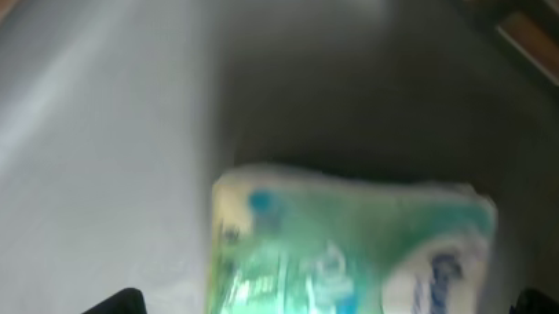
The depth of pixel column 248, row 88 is 13.9 cm.
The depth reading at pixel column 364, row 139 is 13.7 cm.
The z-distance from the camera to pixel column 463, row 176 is 13.5 cm.
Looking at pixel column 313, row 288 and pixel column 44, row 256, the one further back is pixel column 44, row 256.
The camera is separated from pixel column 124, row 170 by 14.4 cm.
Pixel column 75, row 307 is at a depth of 14.8 cm.
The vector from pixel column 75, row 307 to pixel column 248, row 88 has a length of 8.8 cm.
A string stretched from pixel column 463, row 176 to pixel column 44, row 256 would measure 13.3 cm.
